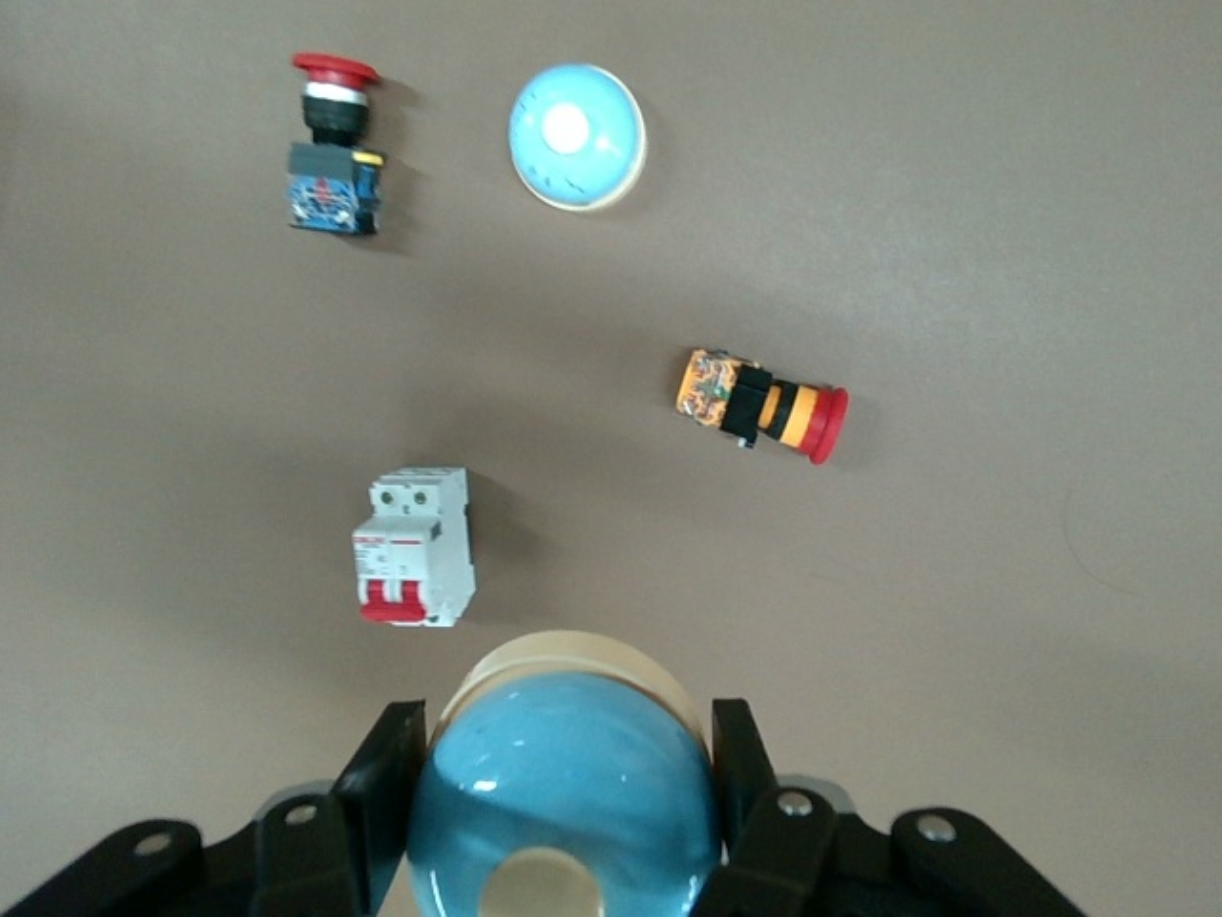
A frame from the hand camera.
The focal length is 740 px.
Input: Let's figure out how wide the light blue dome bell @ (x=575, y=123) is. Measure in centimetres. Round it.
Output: 6
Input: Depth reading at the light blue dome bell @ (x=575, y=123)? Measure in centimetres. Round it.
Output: 32
